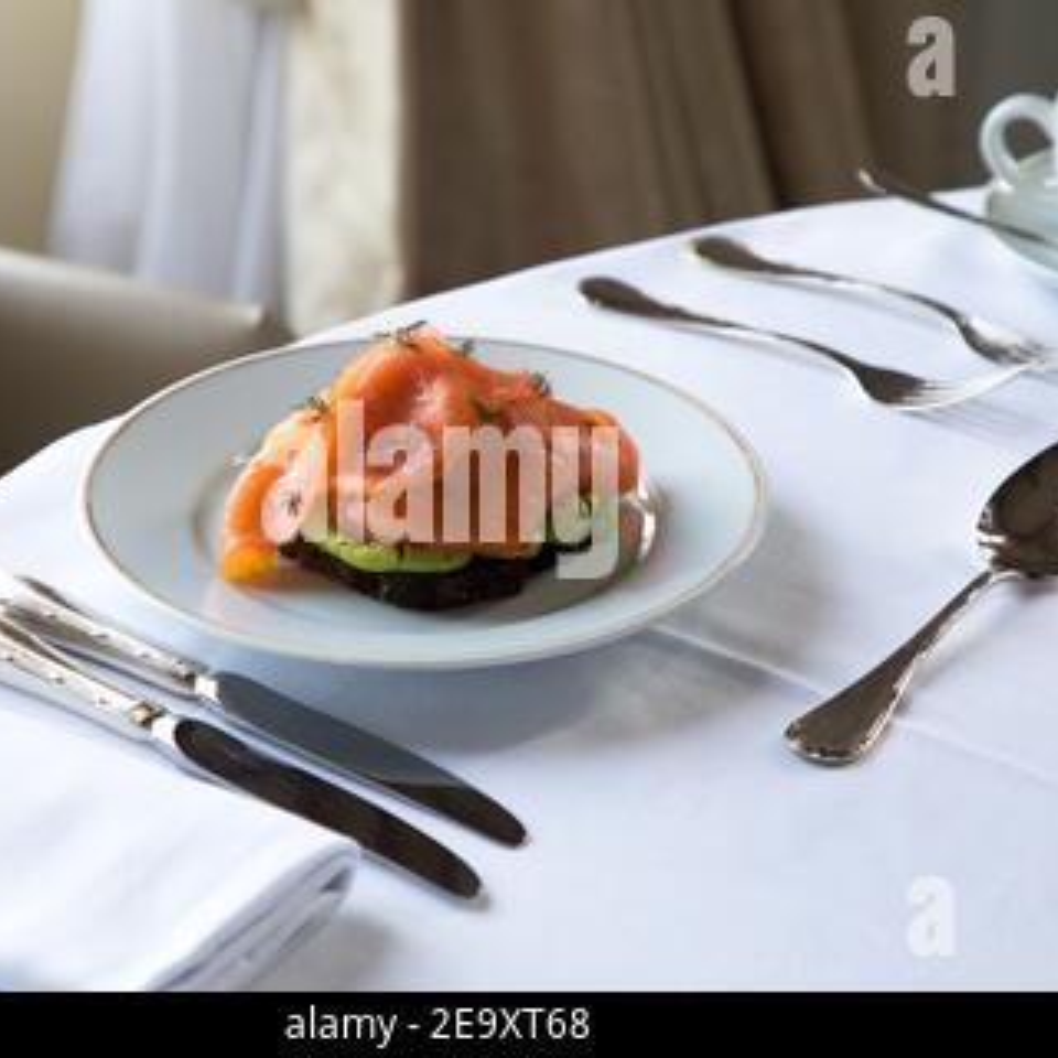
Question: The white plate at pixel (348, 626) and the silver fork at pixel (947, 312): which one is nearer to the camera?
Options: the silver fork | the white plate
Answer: the white plate

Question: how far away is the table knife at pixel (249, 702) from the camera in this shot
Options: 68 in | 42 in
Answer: 42 in

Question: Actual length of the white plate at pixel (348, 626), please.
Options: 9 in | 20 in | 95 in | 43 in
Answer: 9 in

